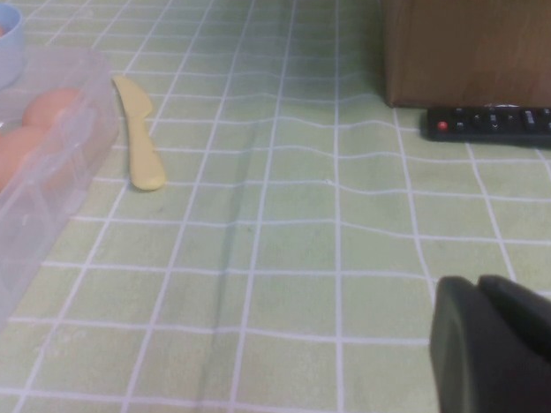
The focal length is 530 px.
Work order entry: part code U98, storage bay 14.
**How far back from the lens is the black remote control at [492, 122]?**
Looks like 39.7 cm.

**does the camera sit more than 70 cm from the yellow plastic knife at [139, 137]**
No.

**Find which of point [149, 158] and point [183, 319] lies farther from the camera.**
Farther: point [149, 158]

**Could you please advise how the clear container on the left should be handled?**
Gently, keeping it level

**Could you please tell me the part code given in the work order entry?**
The part code is U98.

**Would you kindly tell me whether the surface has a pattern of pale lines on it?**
Yes, pale lines cross the green surface in a grid.

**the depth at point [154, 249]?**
31.9 cm, roughly.

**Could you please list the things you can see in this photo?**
There is a clear plastic container with rounded orange-brown items, a yellowish knife, a black remote control, a brown box-like object, part of a light blue item and a green checked surface.

